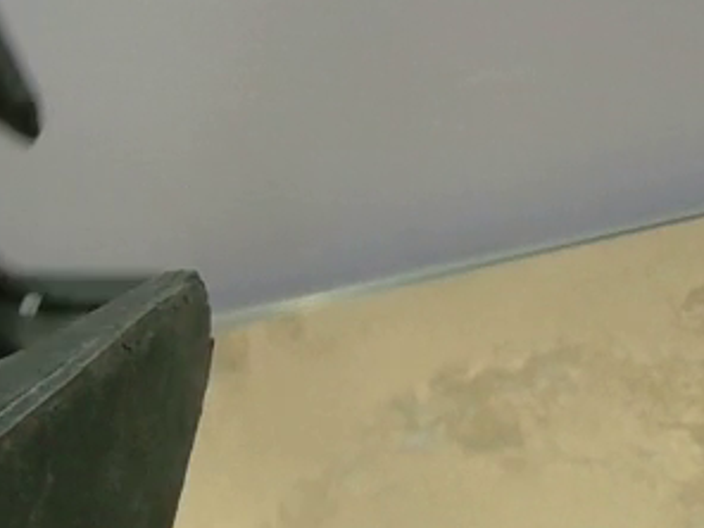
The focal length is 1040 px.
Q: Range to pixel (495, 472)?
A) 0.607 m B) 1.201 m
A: A)
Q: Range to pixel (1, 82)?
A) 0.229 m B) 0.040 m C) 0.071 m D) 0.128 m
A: A)
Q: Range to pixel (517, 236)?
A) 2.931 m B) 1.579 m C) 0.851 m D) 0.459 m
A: C)
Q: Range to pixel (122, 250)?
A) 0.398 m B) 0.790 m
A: B)
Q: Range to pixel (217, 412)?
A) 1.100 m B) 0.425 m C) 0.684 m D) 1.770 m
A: C)
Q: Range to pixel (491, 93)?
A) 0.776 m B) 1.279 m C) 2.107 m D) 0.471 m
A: A)
